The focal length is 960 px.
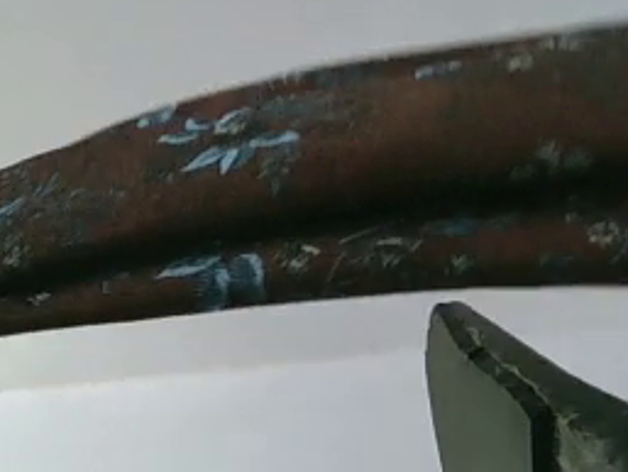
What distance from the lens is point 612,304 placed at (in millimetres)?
949

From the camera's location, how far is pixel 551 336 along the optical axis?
98.3 cm

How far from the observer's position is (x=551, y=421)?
98 millimetres

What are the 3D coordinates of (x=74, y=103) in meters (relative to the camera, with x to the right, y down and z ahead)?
(-0.182, -0.100, 0.713)

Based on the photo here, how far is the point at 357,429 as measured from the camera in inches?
38.18

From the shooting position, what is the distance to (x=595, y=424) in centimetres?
9.7

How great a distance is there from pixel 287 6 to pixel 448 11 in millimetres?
109

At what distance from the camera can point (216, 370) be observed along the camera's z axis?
1.025 meters

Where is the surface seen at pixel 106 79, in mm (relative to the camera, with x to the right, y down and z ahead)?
(-154, -116, 695)

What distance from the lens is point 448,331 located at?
140 mm

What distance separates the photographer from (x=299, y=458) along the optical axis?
96.5cm

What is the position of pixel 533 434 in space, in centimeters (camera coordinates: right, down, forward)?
(2.2, 2.0, 10.0)

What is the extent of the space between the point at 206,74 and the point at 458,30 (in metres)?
0.181

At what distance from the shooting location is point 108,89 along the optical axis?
70.2cm
